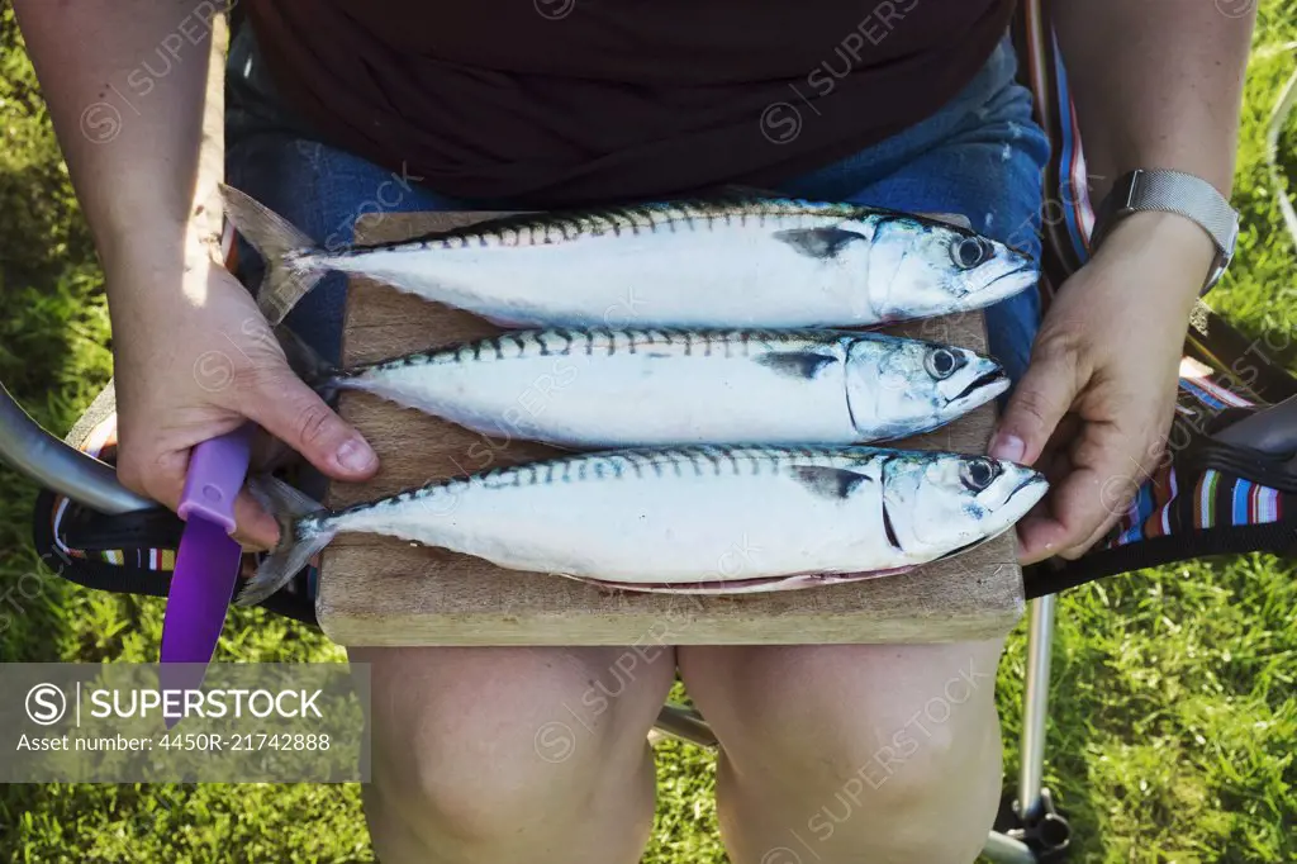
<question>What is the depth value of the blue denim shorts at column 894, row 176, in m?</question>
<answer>0.909</answer>
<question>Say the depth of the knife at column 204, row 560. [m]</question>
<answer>0.783</answer>
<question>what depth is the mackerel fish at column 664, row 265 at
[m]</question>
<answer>0.838</answer>
